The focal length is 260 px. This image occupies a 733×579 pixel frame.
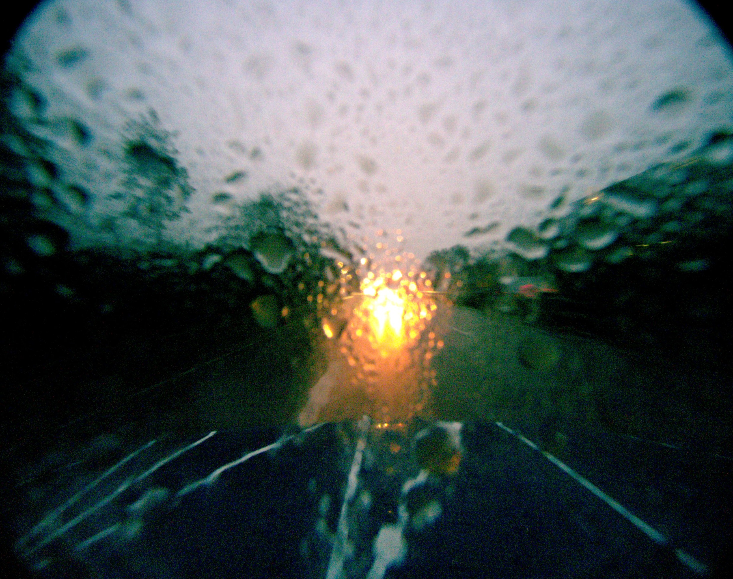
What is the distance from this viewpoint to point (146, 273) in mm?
14362

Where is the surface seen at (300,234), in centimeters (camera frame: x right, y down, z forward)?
(-1001, -859, 3797)

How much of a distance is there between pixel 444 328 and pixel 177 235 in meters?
16.8

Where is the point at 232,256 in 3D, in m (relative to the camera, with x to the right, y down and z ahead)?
(-9.61, -2.51, 18.20)

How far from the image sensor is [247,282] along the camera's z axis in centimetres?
2094

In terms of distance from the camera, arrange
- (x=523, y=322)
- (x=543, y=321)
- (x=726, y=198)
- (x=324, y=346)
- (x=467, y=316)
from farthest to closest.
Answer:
1. (x=726, y=198)
2. (x=467, y=316)
3. (x=523, y=322)
4. (x=543, y=321)
5. (x=324, y=346)

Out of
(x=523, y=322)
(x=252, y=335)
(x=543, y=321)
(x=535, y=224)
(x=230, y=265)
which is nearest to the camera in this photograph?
(x=252, y=335)

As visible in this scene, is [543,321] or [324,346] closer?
[324,346]

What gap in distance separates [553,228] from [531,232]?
28221mm

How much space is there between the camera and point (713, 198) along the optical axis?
22.1m

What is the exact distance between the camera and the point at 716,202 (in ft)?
69.1

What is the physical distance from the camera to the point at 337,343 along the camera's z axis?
8.21 metres

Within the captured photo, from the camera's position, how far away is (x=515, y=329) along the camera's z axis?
9.93 meters

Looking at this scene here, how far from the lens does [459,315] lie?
15.0 meters

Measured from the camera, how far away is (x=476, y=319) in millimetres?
12921

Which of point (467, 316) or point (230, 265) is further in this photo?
point (230, 265)

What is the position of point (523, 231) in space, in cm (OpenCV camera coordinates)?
(2707, -1050, 4490)

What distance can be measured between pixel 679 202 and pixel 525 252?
71.9ft

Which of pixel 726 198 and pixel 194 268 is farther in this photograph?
pixel 726 198

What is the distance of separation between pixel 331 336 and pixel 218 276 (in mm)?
13425

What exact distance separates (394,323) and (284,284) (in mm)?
30170

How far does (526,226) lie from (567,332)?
4192 cm

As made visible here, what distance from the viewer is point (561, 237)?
4002 cm
